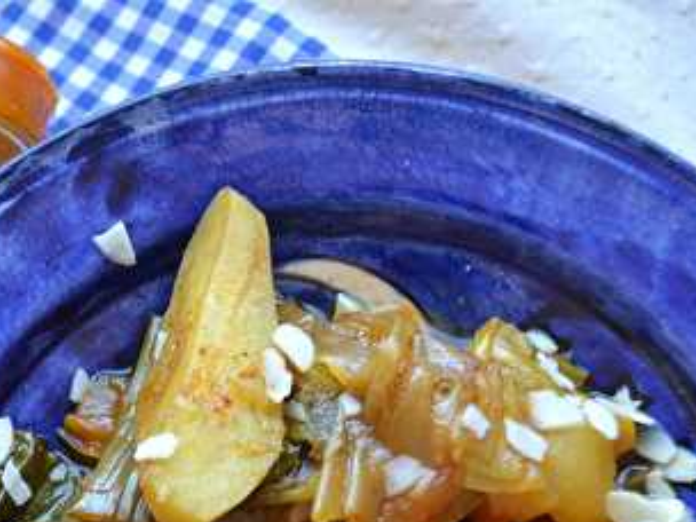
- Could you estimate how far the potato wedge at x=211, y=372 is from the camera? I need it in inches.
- Depth: 18.0 inches.
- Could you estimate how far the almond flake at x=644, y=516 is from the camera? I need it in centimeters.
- Somewhere near 47.1 centimeters.
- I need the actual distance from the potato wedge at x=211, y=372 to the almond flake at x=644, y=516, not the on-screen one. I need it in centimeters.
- approx 10.9 centimeters
